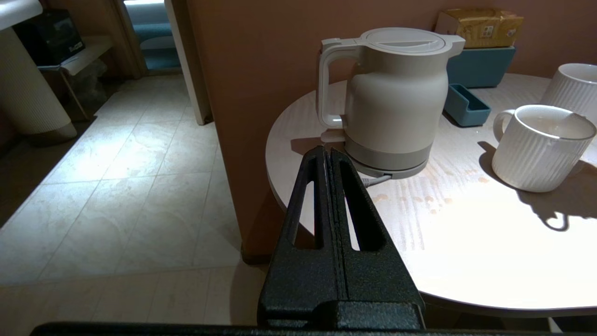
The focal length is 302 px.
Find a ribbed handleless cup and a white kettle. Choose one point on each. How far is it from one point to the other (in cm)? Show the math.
Ribbed handleless cup: pixel (573, 84), depth ≈ 51.0 cm
White kettle: pixel (392, 93), depth ≈ 38.6 cm
Difference across the image ≈ 35.9 cm
Depth difference = 51.0 - 38.6 = 12.4 cm
Straight-line distance = sqrt(difference across the image^2 + depth difference^2) = sqrt(35.9^2 + 12.4^2) = 38.0 cm
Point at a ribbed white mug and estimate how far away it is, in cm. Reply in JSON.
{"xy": [541, 147], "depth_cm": 38.9}
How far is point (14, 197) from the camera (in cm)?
143.6
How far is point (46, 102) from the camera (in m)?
1.588
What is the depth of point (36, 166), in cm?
159.4
